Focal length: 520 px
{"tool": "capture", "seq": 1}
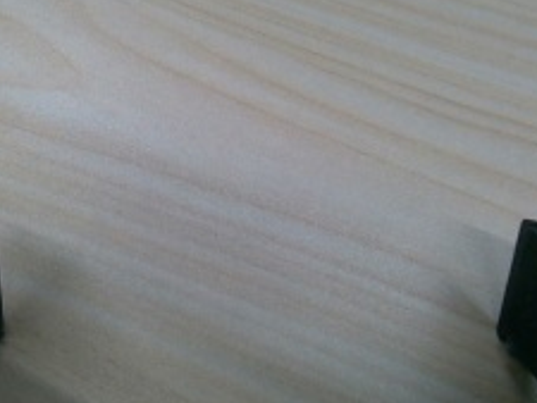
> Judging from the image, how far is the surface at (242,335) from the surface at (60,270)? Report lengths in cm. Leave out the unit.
3.8
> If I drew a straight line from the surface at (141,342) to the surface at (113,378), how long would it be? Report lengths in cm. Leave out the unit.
0.8
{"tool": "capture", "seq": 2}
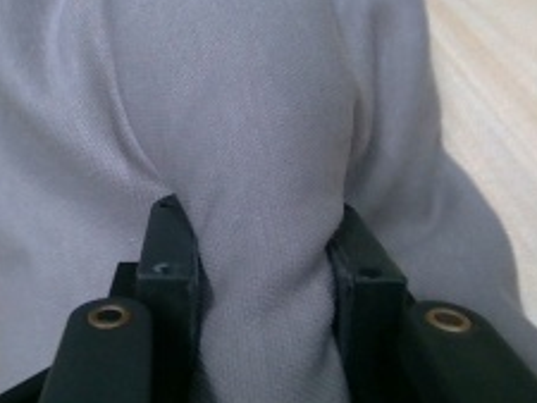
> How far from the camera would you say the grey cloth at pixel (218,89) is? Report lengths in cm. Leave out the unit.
8.7
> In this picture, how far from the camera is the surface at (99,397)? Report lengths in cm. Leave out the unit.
5.4
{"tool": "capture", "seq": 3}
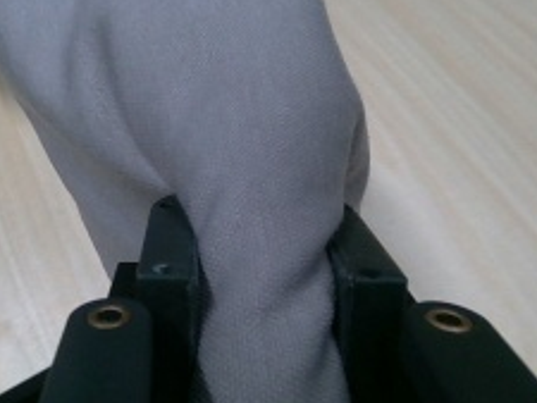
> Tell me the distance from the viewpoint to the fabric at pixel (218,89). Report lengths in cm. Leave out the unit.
8.7
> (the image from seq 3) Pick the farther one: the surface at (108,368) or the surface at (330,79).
surface at (330,79)
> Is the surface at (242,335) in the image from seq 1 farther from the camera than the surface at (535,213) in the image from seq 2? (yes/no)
no
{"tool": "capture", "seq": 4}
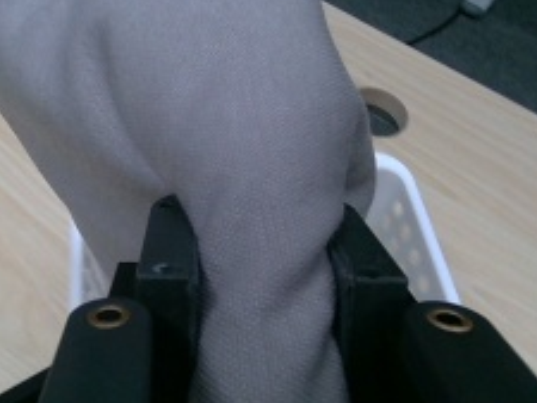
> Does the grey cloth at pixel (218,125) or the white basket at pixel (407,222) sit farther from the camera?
white basket
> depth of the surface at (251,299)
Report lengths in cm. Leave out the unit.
8.0
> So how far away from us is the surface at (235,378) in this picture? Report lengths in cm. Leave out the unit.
7.7
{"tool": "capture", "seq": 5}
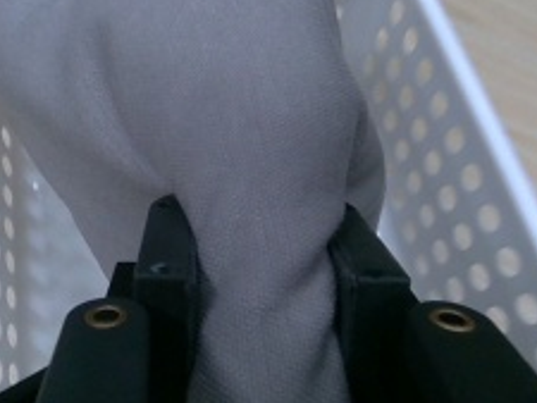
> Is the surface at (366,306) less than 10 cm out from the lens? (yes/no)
yes
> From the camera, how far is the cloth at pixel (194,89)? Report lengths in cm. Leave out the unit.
8.4
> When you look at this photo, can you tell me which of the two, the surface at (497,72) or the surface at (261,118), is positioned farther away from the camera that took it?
surface at (497,72)
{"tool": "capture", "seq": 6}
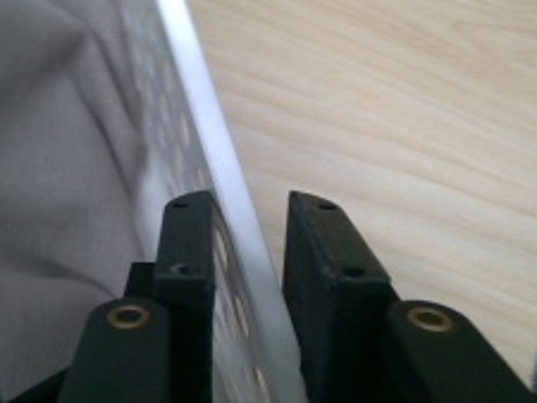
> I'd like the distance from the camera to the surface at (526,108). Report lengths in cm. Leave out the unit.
20.7
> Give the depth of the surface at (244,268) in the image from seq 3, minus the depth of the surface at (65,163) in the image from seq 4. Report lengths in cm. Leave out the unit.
-4.1
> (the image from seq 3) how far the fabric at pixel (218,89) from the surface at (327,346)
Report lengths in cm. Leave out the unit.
4.5
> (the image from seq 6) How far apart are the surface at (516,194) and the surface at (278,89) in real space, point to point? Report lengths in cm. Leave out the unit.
9.2
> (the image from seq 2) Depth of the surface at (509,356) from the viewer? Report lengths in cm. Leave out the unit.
6.7
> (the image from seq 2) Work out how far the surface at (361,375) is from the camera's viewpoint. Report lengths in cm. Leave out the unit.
8.2
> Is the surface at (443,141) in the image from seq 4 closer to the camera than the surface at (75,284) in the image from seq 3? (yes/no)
no
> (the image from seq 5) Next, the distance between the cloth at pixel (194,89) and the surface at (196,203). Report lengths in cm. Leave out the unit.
1.9
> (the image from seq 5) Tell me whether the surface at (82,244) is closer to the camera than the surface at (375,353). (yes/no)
no
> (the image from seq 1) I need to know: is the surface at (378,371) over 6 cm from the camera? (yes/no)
yes
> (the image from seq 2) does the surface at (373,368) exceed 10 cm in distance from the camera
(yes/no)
no
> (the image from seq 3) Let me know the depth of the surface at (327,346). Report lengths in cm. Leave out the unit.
8.2
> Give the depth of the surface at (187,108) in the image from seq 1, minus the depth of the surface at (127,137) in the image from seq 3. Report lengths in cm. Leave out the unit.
2.1
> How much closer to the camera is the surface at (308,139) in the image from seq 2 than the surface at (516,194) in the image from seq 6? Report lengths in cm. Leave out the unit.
11.0
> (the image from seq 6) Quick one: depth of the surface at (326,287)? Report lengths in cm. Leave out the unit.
7.4
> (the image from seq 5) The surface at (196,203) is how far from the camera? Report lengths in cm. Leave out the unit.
8.4
